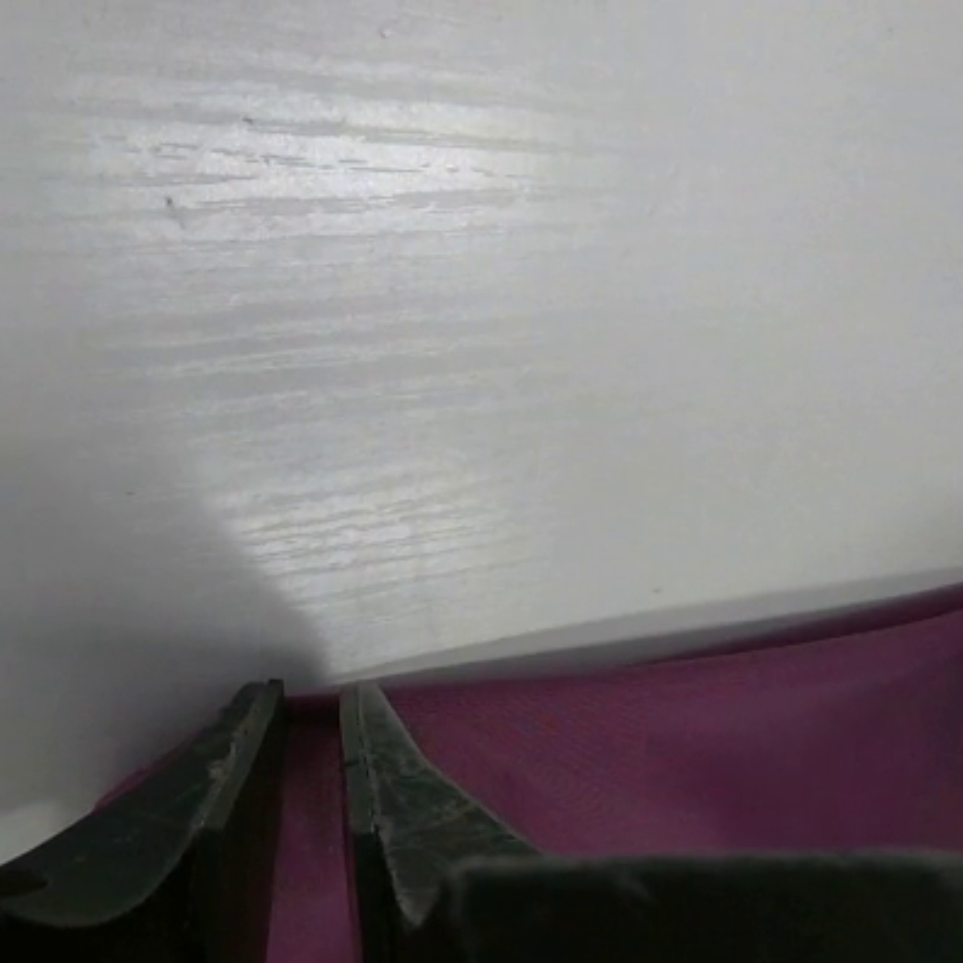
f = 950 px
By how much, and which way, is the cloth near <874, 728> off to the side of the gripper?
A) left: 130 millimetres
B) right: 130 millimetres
B
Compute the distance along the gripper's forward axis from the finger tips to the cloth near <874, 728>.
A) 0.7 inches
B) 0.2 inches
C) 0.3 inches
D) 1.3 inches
D
